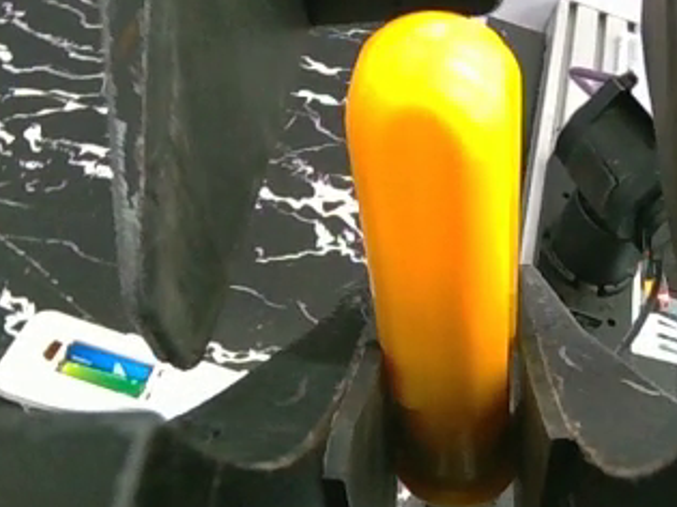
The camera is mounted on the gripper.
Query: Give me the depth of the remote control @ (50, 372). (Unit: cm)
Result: 45.6 cm.
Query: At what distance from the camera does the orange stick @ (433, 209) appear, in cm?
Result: 8.0 cm.
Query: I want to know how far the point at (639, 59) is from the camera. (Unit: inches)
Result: 28.8 in.
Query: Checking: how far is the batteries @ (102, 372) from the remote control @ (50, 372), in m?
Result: 0.024 m.
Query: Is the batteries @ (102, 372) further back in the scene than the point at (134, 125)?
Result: Yes.
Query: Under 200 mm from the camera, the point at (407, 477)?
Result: Yes.
